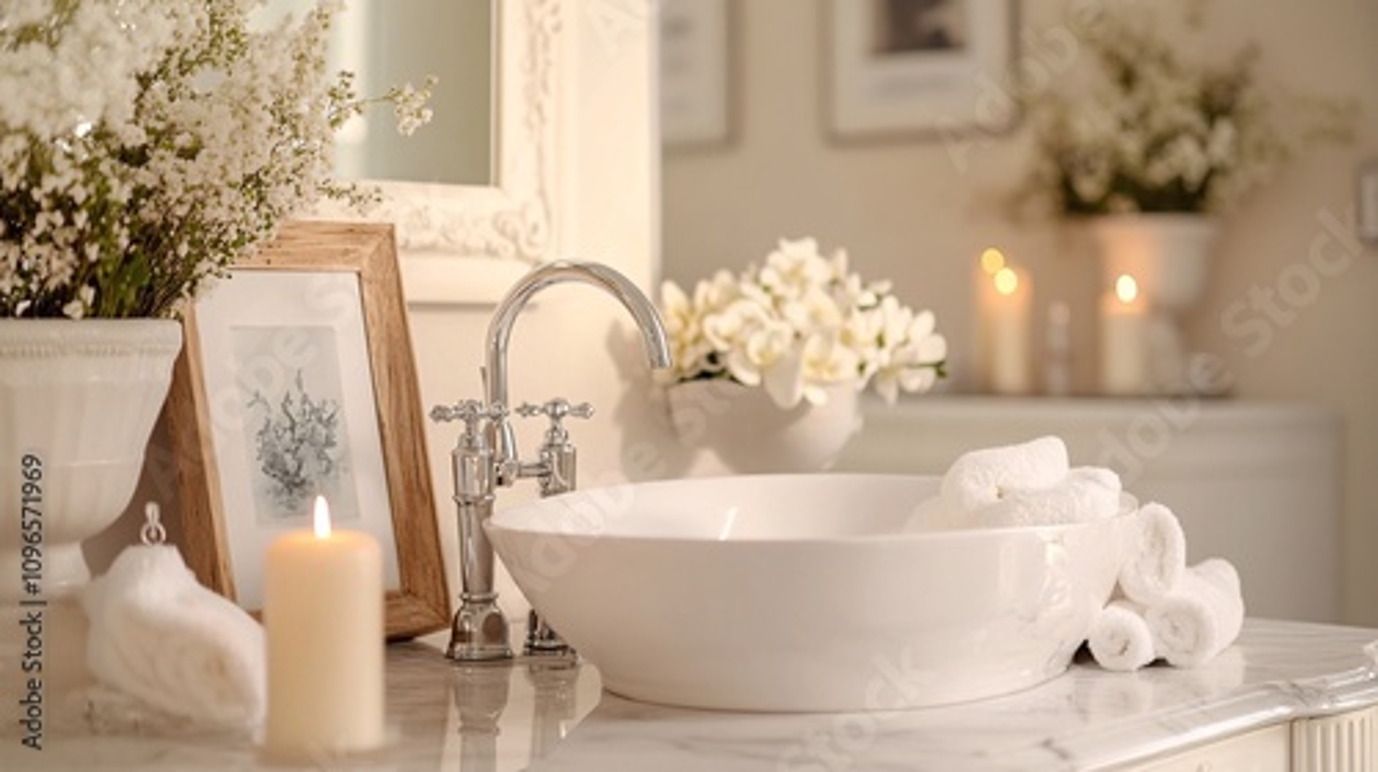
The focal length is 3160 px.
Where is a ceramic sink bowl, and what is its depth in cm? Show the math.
Location: (803, 591)
Opposite edges: (505, 563), (1095, 607)
Span in the image = √((1095 − 505)² + (607 − 563)²) = 592 px
Physical span ≈ 38.1 cm
Distance = focal length × physical span / span in the image = 3160 × 38.1 / 592 = 203.4 cm
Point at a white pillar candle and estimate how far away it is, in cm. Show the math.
Location: (323, 641)
Opposite edges: (323, 500), (323, 756)
Span in the image = 756 − 500 = 256 px
Physical span ≈ 15.1 cm
Distance = focal length × physical span / span in the image = 3160 × 15.1 / 256 = 186.4 cm
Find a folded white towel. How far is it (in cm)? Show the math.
Location: (175, 641)
Opposite edges: (100, 577), (260, 715)
Span in the image = √((260 − 100)² + (715 − 577)²) = 211 px
Physical span ≈ 13.1 cm
Distance = focal length × physical span / span in the image = 3160 × 13.1 / 211 = 196.2 cm
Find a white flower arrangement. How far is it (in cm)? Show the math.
Location: (800, 329)
Opposite edges: (662, 312), (946, 346)
Span in the image = √((946 − 662)² + (346 − 312)²) = 286 px
Physical span ≈ 23.5 cm
Distance = focal length × physical span / span in the image = 3160 × 23.5 / 286 = 259.7 cm
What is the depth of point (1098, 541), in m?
2.099
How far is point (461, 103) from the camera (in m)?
2.473
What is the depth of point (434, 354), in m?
2.444
